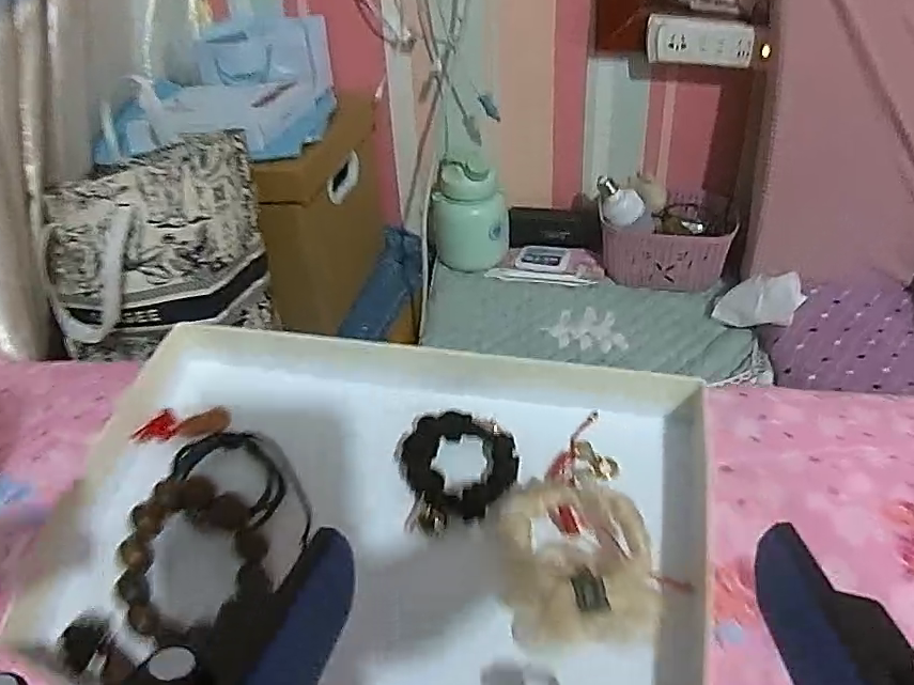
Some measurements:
Operator: Any idea how wide the black scrunchie located at (438,503) is (centimeters)? Answer in a sentence.
Robot: From the image, the width of the black scrunchie located at (438,503) is estimated at 5.9 cm.
Operator: Can you measure the white strap located at (76,330) to the black scrunchie located at (438,503) (centimeters)? Answer in a sentence.
Robot: distance from the white strap located at (76,330) to the black scrunchie located at (438,503) is roughly 51.2 cm
Operator: If I'm looking through this camera, how far away is the white strap located at (76,330) (centimeters)? Answer in a sentence.
Robot: The white strap located at (76,330) has a depth from the camera of 56.0 cm.
